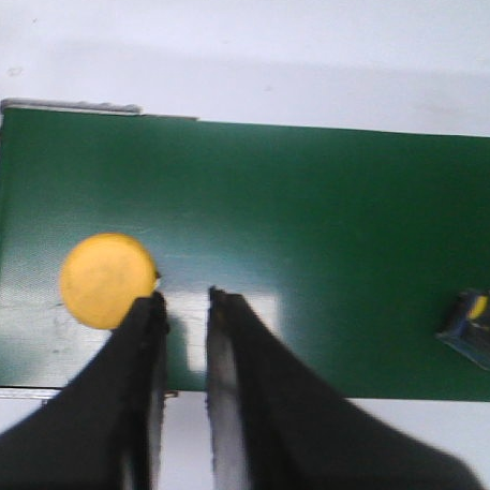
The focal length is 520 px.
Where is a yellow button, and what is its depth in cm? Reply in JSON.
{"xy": [109, 270], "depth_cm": 23.9}
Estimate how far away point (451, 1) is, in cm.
39.9
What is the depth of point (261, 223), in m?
0.290
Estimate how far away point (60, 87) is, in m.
0.370
